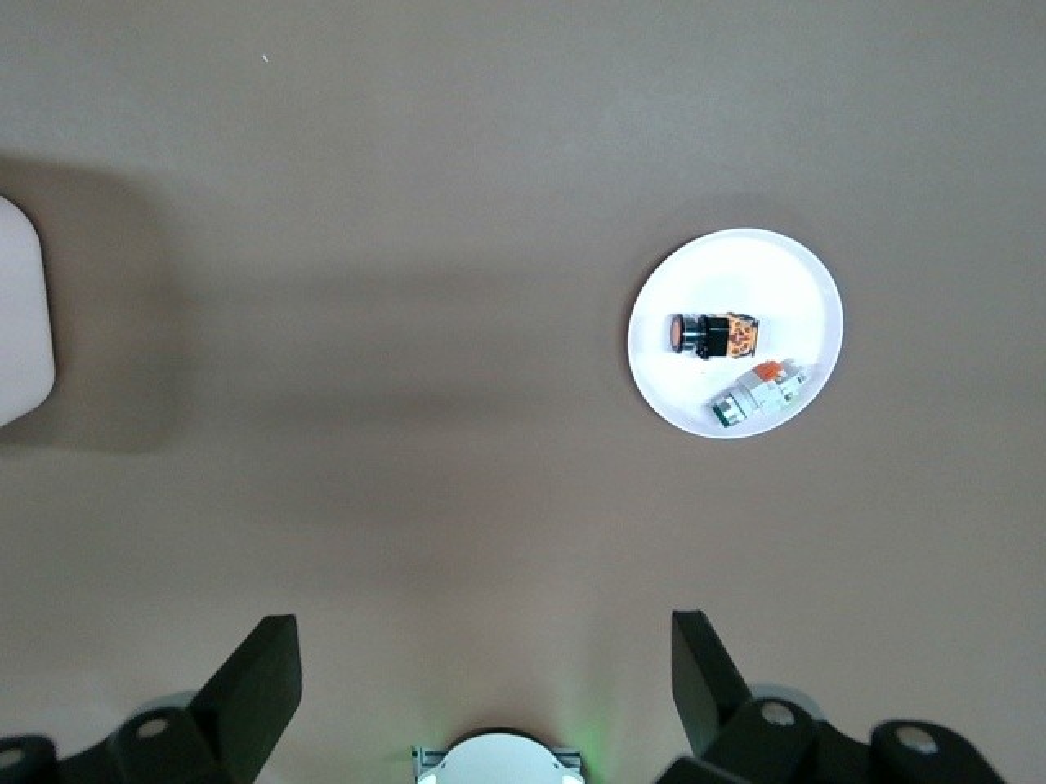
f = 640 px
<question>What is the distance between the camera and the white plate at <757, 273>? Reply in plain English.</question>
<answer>The white plate at <757, 273> sits 21.1 in from the camera.</answer>
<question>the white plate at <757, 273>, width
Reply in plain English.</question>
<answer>The span of the white plate at <757, 273> from edge to edge is 7.3 in.</answer>
